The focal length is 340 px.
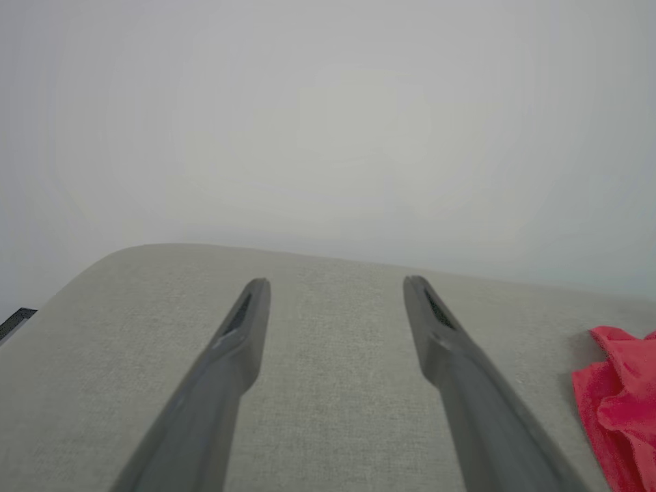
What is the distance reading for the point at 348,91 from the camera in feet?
1.477

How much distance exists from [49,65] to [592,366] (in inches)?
28.78

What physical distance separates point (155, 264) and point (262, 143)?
224 mm

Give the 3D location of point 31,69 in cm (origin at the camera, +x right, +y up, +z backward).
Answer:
(-41.9, 25.0, -45.8)

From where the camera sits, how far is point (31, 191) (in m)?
0.562

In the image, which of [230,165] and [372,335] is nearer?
[372,335]

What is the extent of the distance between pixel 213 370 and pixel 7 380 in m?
0.302

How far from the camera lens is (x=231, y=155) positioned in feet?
1.658

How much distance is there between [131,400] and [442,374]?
25.5 cm

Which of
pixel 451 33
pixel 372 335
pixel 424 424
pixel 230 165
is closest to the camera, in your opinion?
pixel 424 424

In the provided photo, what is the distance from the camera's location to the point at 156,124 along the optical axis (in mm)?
487

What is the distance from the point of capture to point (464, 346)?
2.87 inches

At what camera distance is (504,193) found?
525 millimetres

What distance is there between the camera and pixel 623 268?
60.3 centimetres

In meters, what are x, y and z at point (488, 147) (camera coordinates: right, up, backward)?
(0.239, 0.146, -0.485)

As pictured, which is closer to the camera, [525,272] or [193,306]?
[193,306]

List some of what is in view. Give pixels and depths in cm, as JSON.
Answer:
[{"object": "garment", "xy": [654, 395], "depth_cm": 24.8}]

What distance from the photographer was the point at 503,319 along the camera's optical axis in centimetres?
35.2
